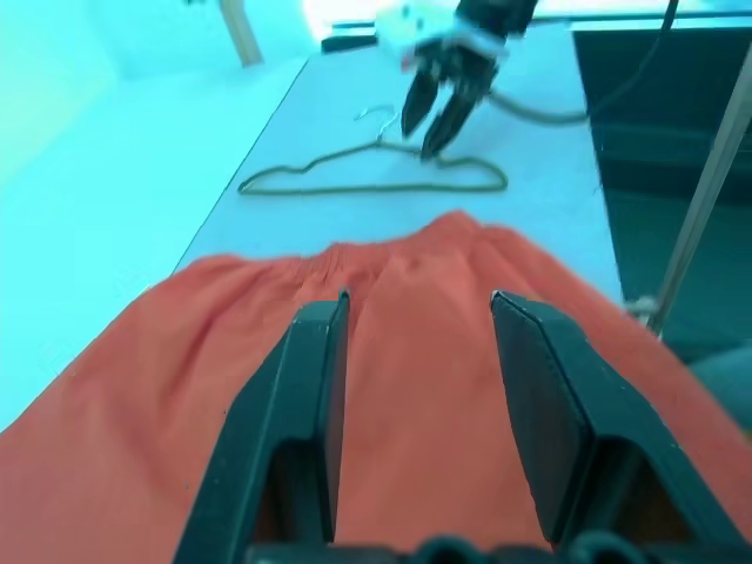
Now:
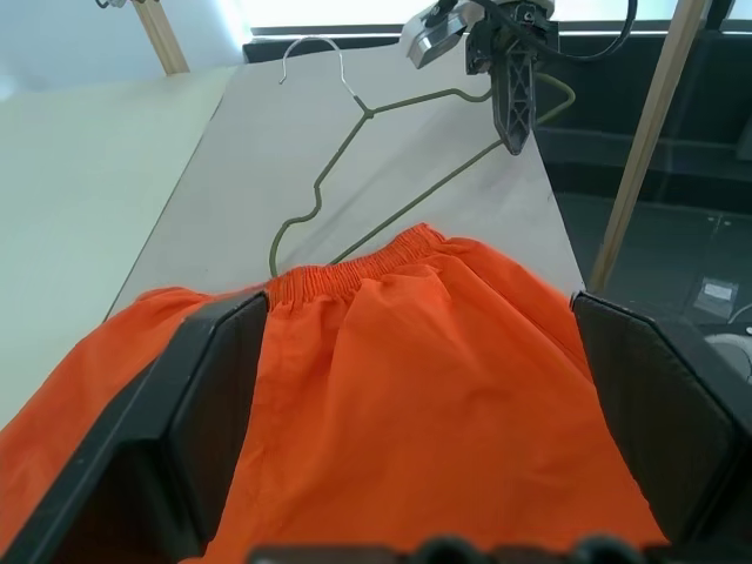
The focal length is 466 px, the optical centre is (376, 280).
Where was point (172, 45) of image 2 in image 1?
[248, 37]
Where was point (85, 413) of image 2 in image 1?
[138, 357]
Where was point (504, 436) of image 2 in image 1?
hidden
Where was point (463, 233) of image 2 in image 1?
[503, 221]
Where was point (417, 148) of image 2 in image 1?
[468, 138]
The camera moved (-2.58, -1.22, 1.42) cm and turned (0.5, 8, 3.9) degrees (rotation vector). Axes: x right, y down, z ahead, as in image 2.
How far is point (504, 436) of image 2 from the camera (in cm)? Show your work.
In image 1: hidden, so can't triangulate
Depth by eye: about 26.6 cm
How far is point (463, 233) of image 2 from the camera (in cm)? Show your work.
In image 1: (503, 221)
Lens distortion: small
Without the rotation = (503, 221) rotated by (-0.5, -8, -3.9) degrees = (431, 221)
Parallax in x = 431 - 463 = -32 px
Pixels from centre = 431 - 376 = 55 px
Depth = (focal length * move right - pixels from centre * move ahead) / parallax = (466 * (-2.58) - 55 * 1.42) / (-32) = (-1202.28 - 78.1) / (-32) = -1280.38 / (-32) = 40.0 cm
